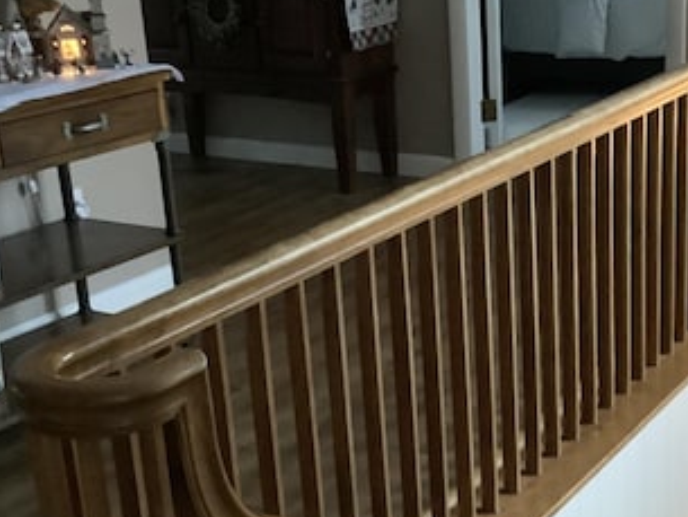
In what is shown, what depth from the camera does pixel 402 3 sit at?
18.3 ft

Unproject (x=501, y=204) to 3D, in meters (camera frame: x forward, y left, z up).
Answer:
(2.57, -0.31, 0.11)

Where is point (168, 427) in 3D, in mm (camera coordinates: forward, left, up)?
(1570, 210, -203)

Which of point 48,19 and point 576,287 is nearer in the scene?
point 576,287

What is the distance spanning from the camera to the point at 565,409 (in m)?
2.99

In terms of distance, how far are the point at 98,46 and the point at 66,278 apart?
709 mm

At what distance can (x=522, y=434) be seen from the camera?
9.50 ft

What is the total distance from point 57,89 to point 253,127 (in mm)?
2901

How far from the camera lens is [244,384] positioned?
138 inches

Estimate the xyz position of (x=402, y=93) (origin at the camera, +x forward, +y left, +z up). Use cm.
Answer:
(573, -26, 72)

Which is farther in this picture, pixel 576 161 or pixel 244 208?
pixel 244 208

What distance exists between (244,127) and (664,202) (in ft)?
10.4

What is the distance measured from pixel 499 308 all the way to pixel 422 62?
3101 millimetres

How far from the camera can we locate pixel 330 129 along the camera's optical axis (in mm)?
5909

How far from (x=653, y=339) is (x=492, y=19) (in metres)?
2.49

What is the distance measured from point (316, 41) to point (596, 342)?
265cm

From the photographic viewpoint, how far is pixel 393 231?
2.14 metres

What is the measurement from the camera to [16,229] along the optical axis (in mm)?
3752

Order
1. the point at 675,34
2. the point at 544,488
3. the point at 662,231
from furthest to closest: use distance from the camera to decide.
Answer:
the point at 675,34 → the point at 662,231 → the point at 544,488

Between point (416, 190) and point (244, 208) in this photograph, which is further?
point (244, 208)

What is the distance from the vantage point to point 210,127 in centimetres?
628

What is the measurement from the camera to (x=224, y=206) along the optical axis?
531 centimetres

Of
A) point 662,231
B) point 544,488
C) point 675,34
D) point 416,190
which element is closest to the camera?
point 416,190
